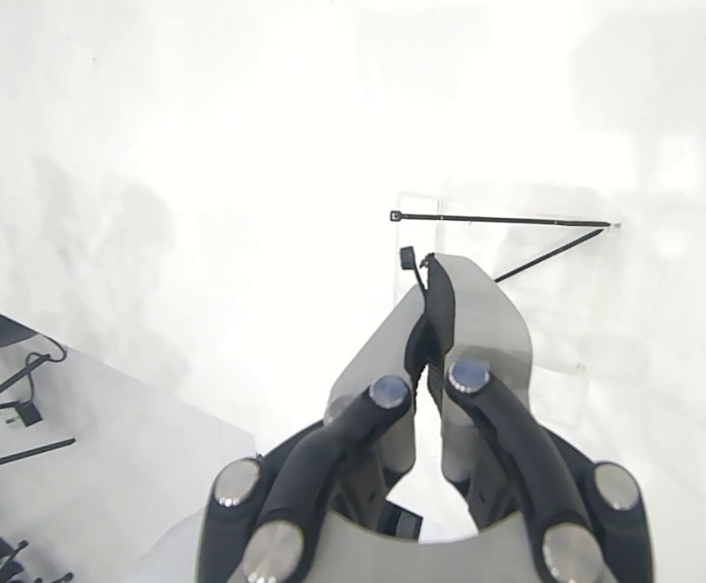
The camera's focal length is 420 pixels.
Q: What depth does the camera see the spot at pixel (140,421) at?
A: ~2213 millimetres.
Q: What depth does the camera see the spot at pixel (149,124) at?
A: ~304 millimetres.
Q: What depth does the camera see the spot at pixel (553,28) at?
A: ~147 millimetres.
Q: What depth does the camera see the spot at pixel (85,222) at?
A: ~387 millimetres.
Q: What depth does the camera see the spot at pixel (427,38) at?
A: ~178 millimetres.
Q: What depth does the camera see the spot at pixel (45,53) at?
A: ~342 millimetres.
